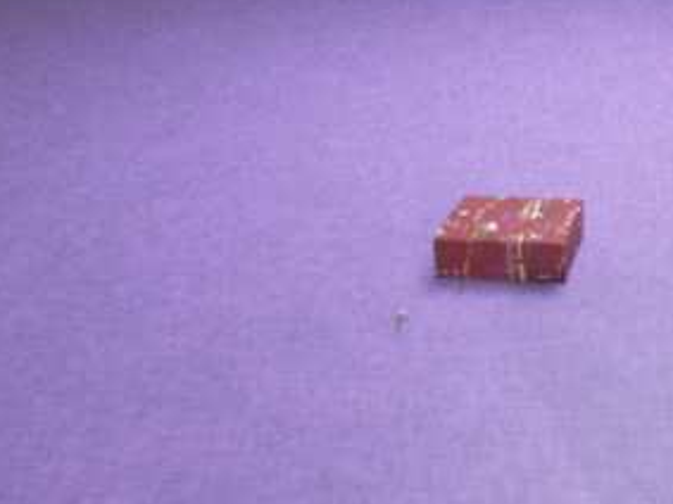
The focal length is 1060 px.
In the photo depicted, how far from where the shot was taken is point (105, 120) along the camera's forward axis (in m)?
1.074

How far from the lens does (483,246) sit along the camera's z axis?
63.7 cm

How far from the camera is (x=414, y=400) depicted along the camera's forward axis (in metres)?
0.527

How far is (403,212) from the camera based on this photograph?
76.5 centimetres

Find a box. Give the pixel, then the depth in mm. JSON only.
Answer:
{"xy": [510, 238], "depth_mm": 633}
